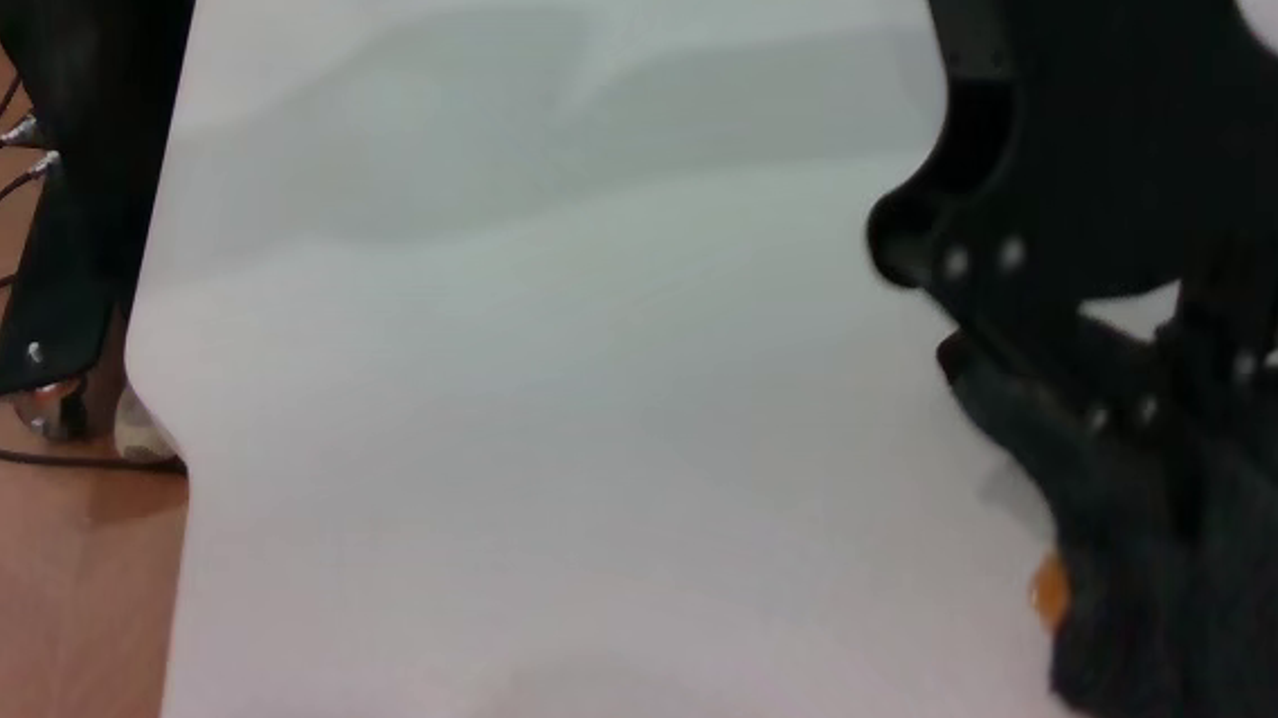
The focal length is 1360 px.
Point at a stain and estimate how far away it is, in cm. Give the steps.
Pixel: (1049, 584)
Opposite edges: (1050, 552), (1050, 631)
Size in the image = 631 - 552 = 79 px
Actual size ≈ 1.6 cm
Distance = focal length × actual size / size in the image = 1360 × 1.6 / 79 = 27.5 cm
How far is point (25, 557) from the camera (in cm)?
130.4
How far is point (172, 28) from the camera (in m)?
1.319
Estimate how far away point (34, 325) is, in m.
1.391
